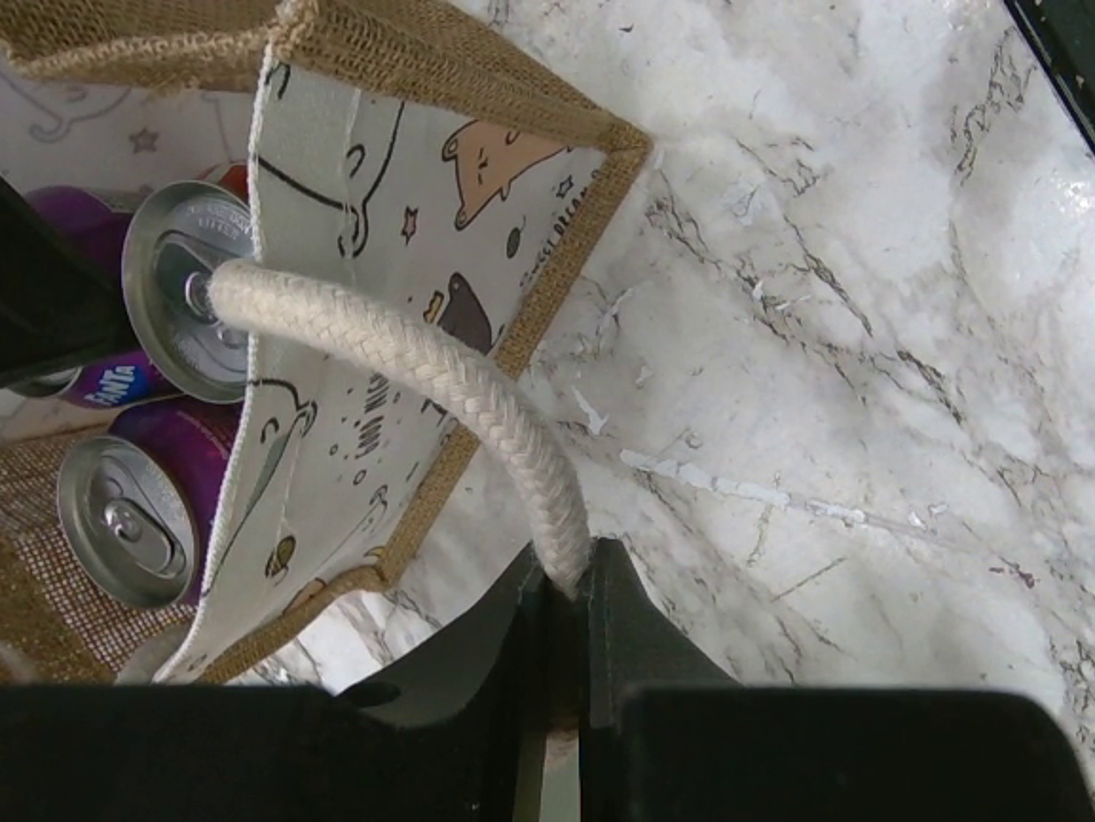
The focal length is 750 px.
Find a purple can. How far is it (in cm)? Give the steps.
Position in the image: (139, 485)
Endpoints: (114, 597), (159, 403)
Size in the image = √((159 - 114)² + (597 - 403)²) = 199 px
Real size ≈ 6.0 cm
Distance from the camera = focal length · real size / size in the image = 750 · 6.0 / 199 = 22.6 cm
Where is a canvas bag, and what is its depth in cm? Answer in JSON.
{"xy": [439, 179], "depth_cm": 17.3}
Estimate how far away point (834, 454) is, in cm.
25.5
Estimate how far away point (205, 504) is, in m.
0.209
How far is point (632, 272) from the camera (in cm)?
26.2
